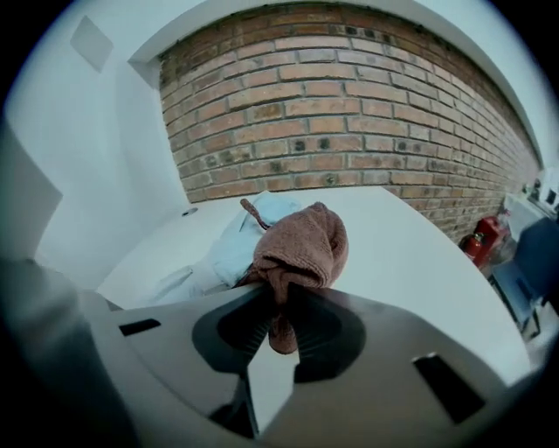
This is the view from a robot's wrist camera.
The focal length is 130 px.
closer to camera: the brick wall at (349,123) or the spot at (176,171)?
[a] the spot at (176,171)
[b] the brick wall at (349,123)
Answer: b
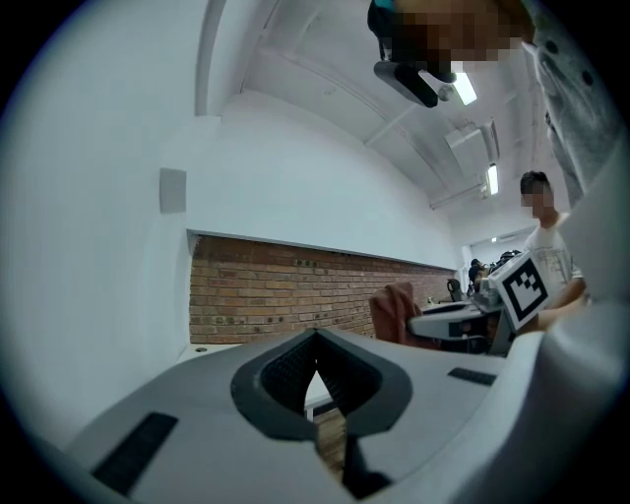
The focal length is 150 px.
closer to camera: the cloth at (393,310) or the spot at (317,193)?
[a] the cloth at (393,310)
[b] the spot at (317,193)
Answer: a
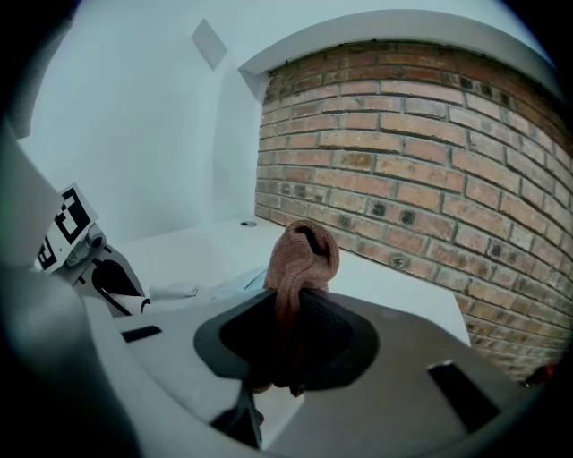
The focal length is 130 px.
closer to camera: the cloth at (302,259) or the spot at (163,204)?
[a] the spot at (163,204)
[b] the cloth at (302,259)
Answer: b
